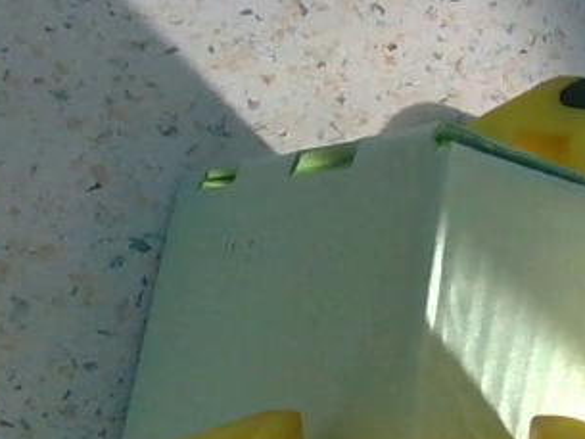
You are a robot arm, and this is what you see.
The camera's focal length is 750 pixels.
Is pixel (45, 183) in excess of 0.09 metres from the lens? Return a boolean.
true
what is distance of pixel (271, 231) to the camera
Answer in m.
0.125
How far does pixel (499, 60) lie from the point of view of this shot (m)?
0.211
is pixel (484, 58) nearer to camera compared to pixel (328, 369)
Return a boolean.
false
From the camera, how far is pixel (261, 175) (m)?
0.136
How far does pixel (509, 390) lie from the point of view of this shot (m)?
0.088
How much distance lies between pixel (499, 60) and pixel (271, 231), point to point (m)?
0.117
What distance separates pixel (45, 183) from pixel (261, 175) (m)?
0.053
